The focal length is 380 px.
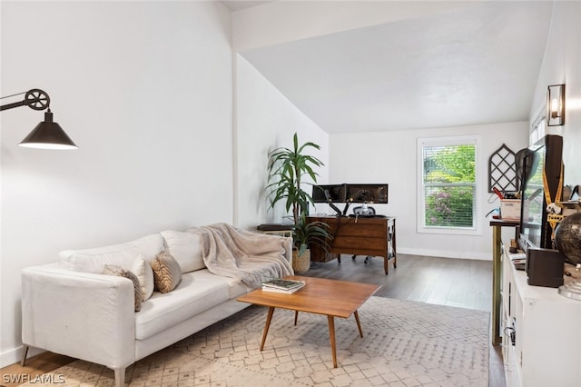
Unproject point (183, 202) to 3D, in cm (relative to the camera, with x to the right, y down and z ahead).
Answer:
(-109, 9, 385)

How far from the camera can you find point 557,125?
9.05 feet

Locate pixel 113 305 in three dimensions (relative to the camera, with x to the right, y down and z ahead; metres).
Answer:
(-0.97, 0.61, 2.06)

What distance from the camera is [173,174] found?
3.72 m

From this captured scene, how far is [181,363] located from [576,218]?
2.26 meters

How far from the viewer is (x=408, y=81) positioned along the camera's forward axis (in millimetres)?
4691

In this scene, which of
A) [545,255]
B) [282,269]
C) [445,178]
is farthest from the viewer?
[445,178]

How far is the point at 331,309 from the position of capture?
7.61ft

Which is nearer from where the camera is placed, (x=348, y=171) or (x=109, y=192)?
(x=109, y=192)

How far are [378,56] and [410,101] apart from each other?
1.26 metres

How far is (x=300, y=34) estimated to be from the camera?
4203mm

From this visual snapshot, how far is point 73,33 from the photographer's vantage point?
2.79 meters

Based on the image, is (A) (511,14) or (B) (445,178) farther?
(B) (445,178)

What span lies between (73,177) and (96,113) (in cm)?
55

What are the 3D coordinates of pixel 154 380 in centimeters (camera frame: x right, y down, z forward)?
(-79, 109, 221)

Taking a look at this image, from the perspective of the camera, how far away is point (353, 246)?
203 inches

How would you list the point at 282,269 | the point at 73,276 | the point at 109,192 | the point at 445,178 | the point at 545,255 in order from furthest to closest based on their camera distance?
the point at 445,178 > the point at 282,269 > the point at 109,192 > the point at 73,276 > the point at 545,255

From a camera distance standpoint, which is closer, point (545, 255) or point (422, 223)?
point (545, 255)

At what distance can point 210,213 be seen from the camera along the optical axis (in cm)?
419

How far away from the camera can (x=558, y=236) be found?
1.32 meters

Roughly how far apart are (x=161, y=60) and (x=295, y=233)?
2.61 m

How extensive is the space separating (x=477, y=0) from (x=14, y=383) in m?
4.45

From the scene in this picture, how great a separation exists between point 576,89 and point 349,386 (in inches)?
83.7
